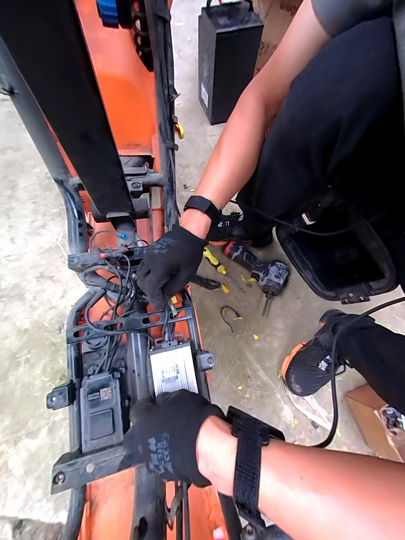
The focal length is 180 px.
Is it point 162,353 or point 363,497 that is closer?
point 363,497

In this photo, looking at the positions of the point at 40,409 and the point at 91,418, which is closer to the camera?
the point at 91,418

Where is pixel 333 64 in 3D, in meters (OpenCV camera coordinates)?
(0.122, -0.192, 0.171)

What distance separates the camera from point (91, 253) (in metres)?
0.324

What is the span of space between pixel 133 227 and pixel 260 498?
40.5 centimetres

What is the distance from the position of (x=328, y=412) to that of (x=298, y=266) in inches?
15.98

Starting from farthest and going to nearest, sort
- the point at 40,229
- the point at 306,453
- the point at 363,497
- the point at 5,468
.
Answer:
1. the point at 40,229
2. the point at 5,468
3. the point at 306,453
4. the point at 363,497

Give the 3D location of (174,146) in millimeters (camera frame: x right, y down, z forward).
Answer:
(-52, -228, 339)

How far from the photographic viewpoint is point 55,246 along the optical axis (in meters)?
0.614

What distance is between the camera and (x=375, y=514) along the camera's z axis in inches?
4.88

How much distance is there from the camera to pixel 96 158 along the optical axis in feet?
0.751

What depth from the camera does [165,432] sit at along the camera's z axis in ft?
0.644

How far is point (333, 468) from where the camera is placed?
6.00 inches

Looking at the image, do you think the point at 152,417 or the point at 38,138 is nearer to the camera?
the point at 152,417

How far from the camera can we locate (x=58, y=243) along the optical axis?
24.28 inches

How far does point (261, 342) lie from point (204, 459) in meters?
0.395

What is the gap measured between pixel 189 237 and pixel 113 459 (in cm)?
32.3

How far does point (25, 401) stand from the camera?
1.566 feet

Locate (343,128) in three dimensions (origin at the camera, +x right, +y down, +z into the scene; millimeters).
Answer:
(140, -140, 182)

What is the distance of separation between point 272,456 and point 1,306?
30.31 inches

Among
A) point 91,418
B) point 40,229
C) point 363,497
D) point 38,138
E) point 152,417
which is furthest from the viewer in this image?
point 40,229

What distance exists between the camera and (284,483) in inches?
5.77

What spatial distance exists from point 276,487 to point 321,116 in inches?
13.29
